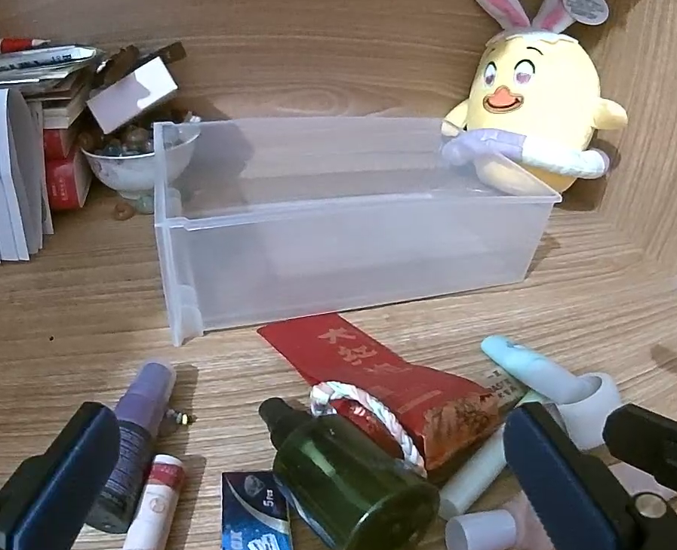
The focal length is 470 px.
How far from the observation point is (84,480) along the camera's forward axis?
0.079m

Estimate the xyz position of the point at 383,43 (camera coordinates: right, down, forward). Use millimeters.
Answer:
(49, -243, 444)

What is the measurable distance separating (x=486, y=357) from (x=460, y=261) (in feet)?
0.213

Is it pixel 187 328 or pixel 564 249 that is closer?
pixel 187 328

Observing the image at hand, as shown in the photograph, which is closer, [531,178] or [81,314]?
[81,314]

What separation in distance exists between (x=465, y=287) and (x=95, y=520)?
262 millimetres

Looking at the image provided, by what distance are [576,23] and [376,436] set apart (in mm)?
514

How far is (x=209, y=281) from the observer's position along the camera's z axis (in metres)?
0.232

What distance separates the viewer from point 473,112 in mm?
446

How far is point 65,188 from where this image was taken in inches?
12.60

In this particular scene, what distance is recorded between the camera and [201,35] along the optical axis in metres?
0.384

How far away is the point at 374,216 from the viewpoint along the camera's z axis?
0.244 meters

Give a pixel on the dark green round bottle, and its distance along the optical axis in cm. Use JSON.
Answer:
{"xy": [351, 486], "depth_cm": 13.8}

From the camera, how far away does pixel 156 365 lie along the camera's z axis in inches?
8.28

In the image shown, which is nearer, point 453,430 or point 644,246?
point 453,430

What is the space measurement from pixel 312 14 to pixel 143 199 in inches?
9.55

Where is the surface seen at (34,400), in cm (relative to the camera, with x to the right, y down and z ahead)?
(-15.6, 6.5, 19.6)

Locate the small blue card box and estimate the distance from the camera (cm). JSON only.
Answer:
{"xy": [258, 525], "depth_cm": 16.0}

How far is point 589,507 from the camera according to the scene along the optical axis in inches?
2.63
